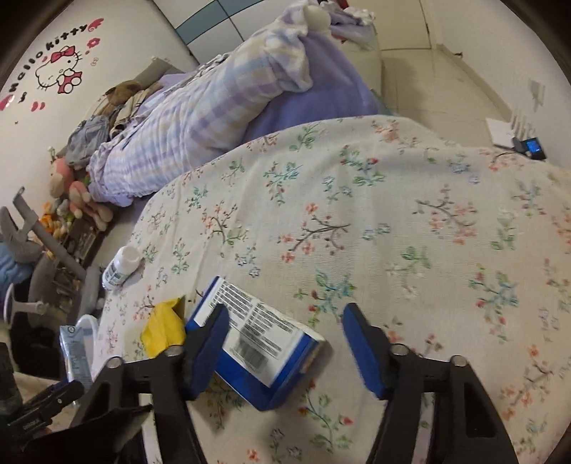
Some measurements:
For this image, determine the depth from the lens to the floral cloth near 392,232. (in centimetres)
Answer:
14.8 centimetres
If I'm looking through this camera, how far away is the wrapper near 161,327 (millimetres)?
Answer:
166 millimetres
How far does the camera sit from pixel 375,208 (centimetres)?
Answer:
16.0 centimetres
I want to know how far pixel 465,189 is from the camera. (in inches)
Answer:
5.3 inches
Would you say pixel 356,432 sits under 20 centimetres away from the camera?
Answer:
yes
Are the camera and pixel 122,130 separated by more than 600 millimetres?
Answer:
yes
